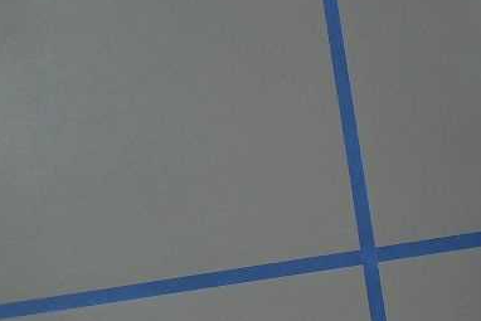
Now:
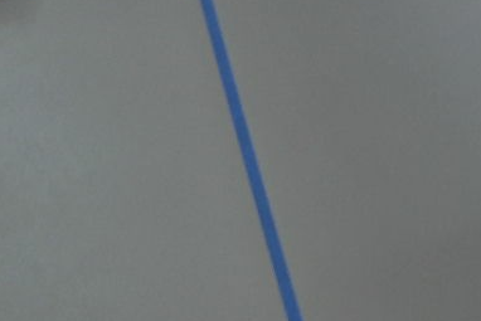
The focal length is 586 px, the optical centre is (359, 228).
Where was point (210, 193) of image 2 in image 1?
[286, 20]
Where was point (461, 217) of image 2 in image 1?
out of view
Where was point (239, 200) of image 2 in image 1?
[316, 33]
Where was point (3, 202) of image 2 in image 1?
out of view
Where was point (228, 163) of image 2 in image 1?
out of view
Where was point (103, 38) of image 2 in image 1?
out of view
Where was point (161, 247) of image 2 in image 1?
[228, 69]
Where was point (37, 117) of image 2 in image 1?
out of view
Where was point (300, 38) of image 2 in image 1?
out of view
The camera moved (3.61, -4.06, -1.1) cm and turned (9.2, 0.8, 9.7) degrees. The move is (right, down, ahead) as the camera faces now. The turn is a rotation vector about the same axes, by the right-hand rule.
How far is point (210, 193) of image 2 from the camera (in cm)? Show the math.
Match in image 1: (286, 20)
Lens distortion: small
With the camera's turn undone = (286, 20) rotated by (-9.2, -0.8, -9.7) degrees = (256, 135)
Disparity in y = 135 - 193 = -58 px
Pixels from centre = 135 - 228 = -93 px
Depth = (focal length · move down - pixels from centre · move ahead) / disparity = (586 · (-4.06) - (-93) · (-1.1)) / (-58) = (-2379.16 - 102.3) / (-58) = -2481.46 / (-58) = 42.8 cm
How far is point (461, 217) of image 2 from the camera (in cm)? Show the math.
Match in image 1: out of view, so can't triangulate
Depth ≈ 42.1 cm
